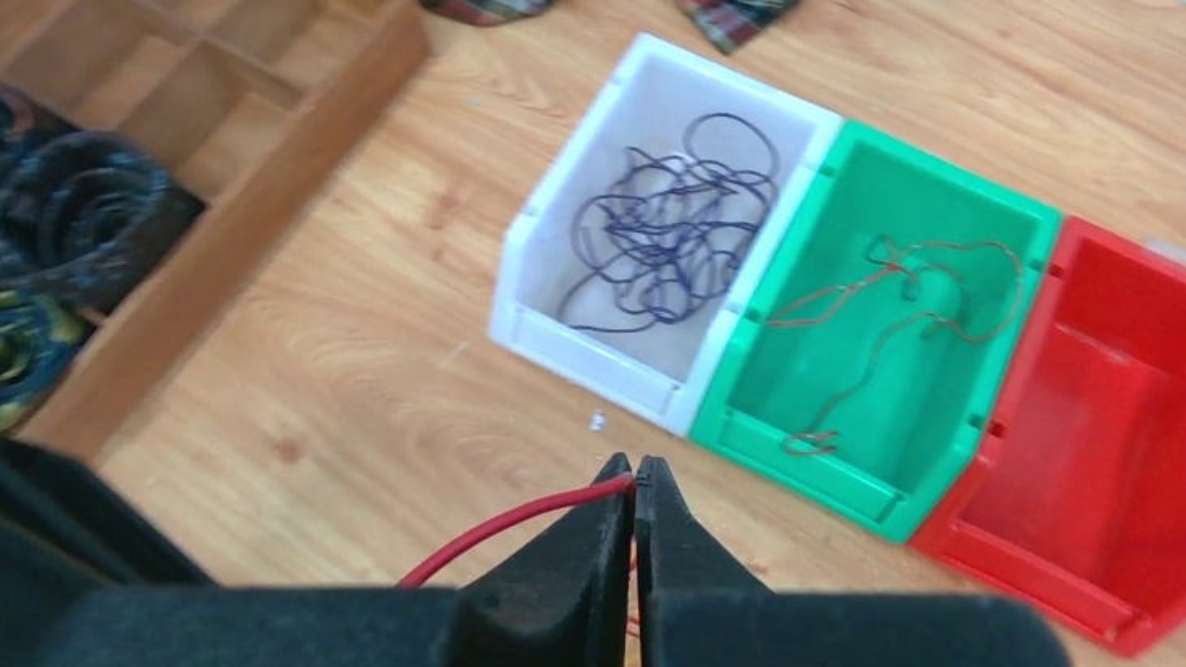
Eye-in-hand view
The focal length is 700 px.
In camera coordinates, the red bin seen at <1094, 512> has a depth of 379 mm.
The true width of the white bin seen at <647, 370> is 119 mm.
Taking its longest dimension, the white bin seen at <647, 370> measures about 185 mm.
